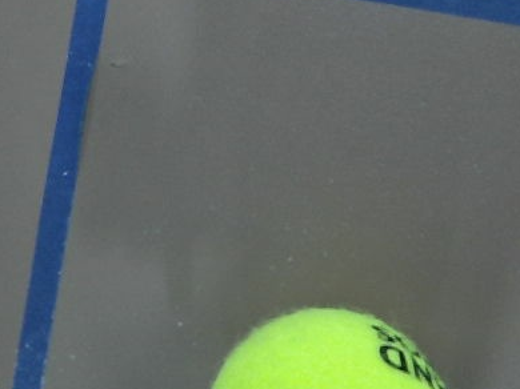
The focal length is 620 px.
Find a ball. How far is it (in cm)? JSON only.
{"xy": [319, 369], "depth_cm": 14.6}
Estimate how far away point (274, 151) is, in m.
0.194
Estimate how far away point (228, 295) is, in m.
0.198
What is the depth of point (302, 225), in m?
0.195
